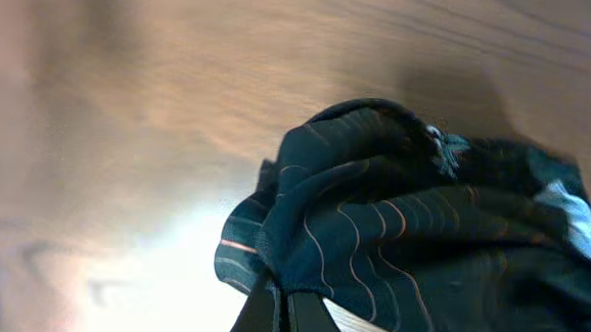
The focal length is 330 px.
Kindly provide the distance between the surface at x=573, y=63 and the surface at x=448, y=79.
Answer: 122 mm
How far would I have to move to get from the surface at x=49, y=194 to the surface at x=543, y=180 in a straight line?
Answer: 577 mm
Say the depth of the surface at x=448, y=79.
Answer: 369 mm
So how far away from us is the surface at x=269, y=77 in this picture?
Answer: 393 mm
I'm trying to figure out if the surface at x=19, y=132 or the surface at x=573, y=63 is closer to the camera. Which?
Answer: The surface at x=573, y=63
